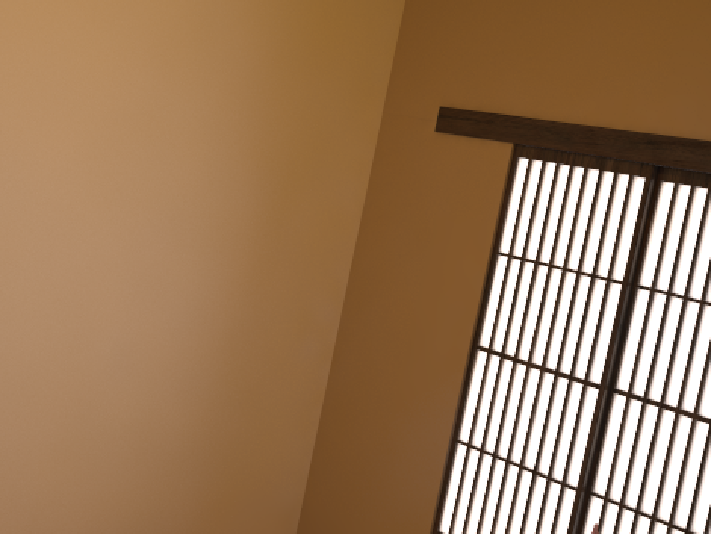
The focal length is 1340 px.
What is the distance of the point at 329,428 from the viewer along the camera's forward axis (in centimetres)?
590

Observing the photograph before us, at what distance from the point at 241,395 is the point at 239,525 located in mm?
586

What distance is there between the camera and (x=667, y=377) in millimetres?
4677

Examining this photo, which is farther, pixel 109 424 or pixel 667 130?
pixel 109 424

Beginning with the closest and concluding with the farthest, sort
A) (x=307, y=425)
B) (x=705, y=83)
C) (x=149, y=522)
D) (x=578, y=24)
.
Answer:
(x=705, y=83)
(x=578, y=24)
(x=149, y=522)
(x=307, y=425)

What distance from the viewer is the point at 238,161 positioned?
5419mm

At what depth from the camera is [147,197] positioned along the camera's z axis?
204 inches

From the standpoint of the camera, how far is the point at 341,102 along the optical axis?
5.70 m

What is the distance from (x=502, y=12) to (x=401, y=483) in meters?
1.95

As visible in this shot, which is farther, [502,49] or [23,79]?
[502,49]

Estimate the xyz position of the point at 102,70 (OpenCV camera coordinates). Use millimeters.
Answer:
(-944, -733, 4948)

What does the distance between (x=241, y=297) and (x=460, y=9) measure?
1493mm

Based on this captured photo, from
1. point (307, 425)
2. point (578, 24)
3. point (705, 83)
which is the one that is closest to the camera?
point (705, 83)

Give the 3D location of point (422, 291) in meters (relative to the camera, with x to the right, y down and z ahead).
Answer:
(0.27, 0.10, 5.55)

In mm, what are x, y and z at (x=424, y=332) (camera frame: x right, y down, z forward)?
(279, 266, 5522)

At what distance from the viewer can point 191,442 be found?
5524 millimetres

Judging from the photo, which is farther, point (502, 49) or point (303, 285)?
point (303, 285)

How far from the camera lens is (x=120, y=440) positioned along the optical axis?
5.30 m

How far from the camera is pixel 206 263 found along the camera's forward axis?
17.8 ft

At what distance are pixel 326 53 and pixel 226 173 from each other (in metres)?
0.68

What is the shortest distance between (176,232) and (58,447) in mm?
955

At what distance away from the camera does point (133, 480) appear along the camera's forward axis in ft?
17.6

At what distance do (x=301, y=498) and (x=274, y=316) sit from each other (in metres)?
0.87
